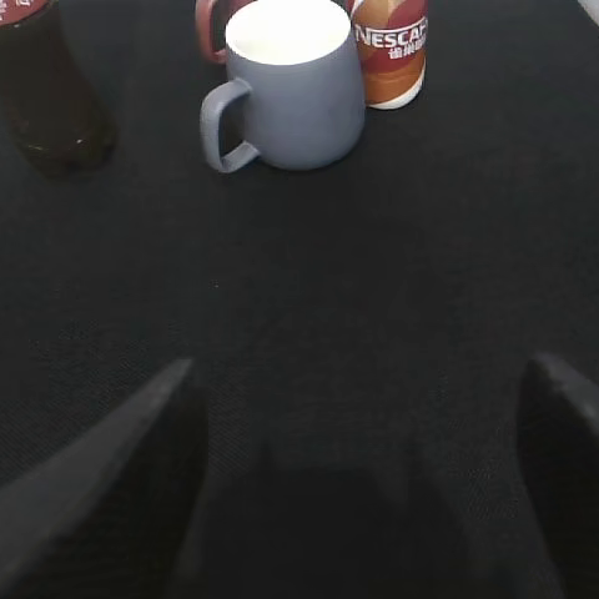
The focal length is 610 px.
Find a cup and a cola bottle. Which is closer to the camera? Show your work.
Cup: at (295, 81), depth ≈ 31.8 cm
Cola bottle: at (61, 127), depth ≈ 35.0 cm
Compare the depths: 31.8 < 35.0
Answer: cup
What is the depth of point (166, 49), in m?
0.43
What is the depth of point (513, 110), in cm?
37.8
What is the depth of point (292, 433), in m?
0.27
